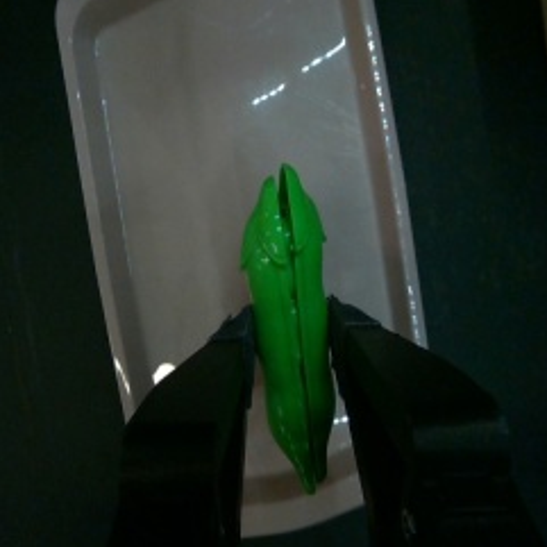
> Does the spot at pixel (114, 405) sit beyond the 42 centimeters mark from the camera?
nope
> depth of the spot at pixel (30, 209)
19.7 centimeters
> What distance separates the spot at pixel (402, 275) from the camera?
17.8 centimeters
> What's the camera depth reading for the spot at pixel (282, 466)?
18.4 centimeters
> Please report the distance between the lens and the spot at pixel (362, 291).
18.2 centimeters
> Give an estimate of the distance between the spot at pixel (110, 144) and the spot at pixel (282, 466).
15.4 centimeters
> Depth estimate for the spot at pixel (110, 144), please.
18.5 centimeters
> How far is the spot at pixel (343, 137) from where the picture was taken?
17.9 centimeters
